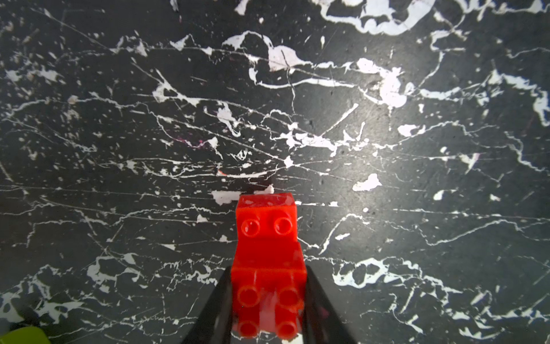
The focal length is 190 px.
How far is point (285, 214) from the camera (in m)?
0.09
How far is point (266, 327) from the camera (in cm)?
7.7
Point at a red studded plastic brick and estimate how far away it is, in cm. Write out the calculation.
Pixel: (268, 270)
Opposite edges: (232, 266), (305, 266)
Size in the image = 305 − 232 = 73 px
Actual size ≈ 2.9 cm
Depth = focal length × actual size / size in the image = 190 × 2.9 / 73 = 7.5 cm
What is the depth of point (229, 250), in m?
0.14
